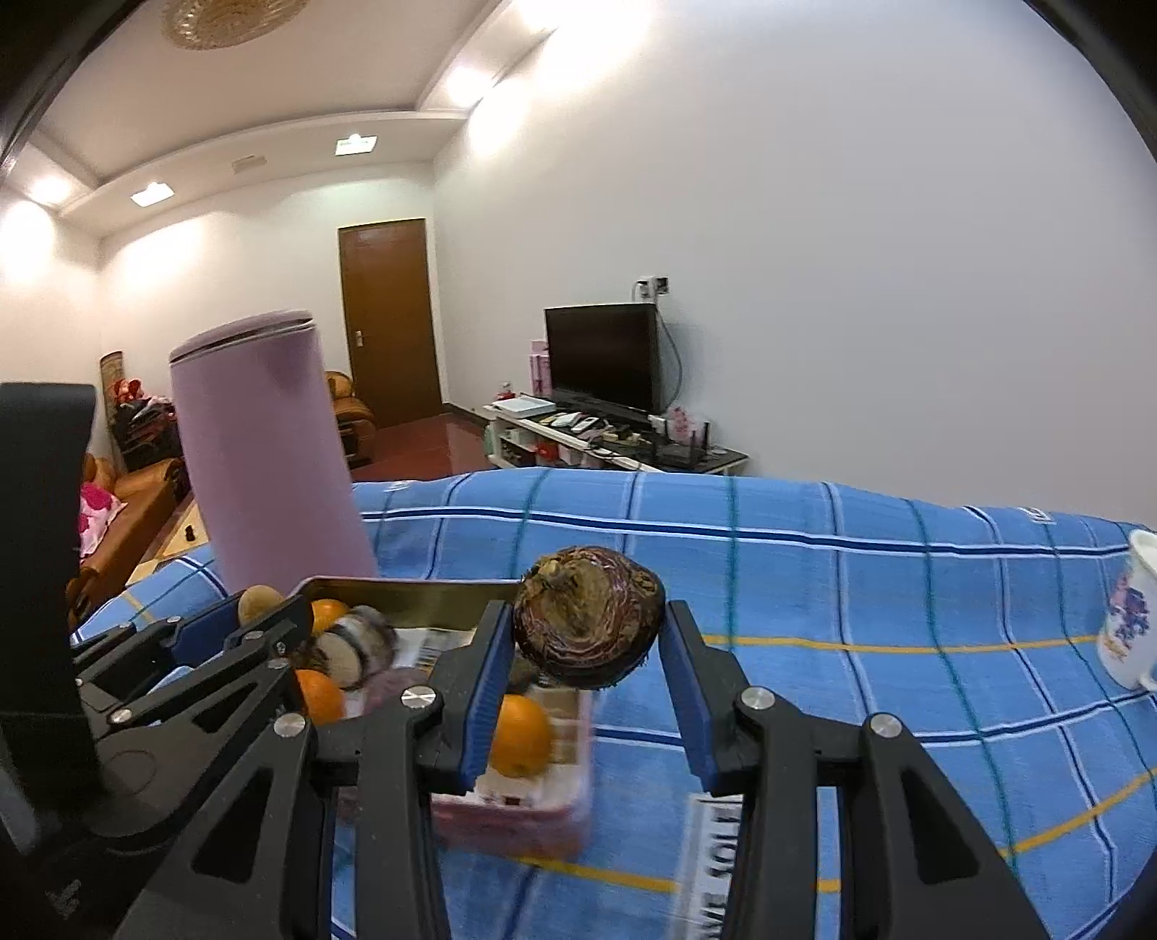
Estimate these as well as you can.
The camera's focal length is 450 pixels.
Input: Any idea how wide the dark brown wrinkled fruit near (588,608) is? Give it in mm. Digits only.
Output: 37
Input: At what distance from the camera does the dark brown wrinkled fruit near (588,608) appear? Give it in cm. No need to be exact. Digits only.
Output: 11
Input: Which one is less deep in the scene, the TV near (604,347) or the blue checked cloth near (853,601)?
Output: blue checked cloth
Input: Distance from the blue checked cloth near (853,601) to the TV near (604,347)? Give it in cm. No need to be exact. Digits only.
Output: 176
